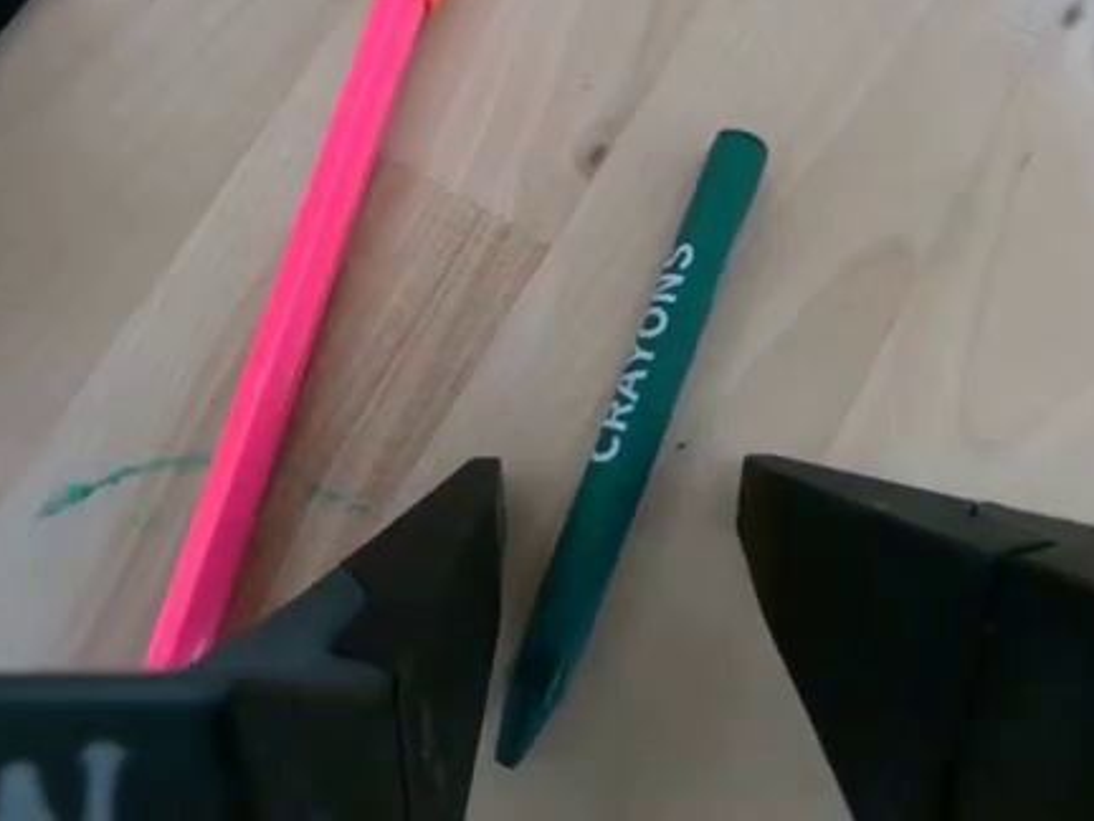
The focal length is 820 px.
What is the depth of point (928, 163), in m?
0.11
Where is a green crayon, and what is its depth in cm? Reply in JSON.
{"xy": [636, 426], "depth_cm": 9.9}
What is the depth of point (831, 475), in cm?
9.1
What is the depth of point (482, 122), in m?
0.11
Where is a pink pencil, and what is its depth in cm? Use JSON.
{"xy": [292, 325], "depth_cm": 10.3}
